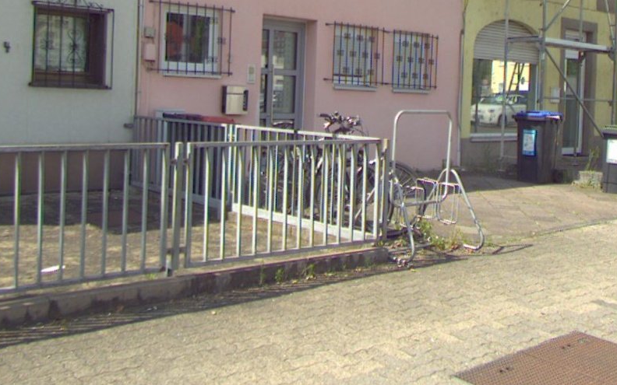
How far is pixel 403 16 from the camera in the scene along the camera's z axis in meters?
12.4

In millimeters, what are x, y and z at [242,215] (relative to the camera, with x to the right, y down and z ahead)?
(-657, 216, 7720)

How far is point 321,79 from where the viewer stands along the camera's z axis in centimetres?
1147

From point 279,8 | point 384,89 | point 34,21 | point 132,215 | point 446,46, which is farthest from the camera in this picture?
point 446,46

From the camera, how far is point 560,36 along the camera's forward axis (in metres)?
13.2

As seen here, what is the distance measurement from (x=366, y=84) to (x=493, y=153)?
130 inches

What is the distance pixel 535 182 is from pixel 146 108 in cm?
583

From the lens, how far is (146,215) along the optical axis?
25.6 feet

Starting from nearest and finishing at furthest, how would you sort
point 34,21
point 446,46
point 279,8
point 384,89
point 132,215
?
point 132,215 → point 34,21 → point 279,8 → point 384,89 → point 446,46

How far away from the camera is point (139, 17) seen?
937 cm

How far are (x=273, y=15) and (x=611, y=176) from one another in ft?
17.5

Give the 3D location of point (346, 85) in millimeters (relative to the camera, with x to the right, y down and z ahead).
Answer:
(578, -1575, 11729)

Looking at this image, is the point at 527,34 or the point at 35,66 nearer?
the point at 35,66

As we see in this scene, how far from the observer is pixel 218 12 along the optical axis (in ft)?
33.6

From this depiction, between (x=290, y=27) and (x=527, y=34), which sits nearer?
(x=290, y=27)

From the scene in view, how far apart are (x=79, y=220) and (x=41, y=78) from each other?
7.14 feet

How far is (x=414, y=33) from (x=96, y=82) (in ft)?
19.2

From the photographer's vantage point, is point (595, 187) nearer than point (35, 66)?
No

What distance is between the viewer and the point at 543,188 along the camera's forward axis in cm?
1097

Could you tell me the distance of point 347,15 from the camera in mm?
11655

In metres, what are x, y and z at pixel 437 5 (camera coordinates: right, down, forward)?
(2.21, -3.07, 12.97)

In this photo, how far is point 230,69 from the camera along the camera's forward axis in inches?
408

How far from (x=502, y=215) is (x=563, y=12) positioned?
8.60 metres
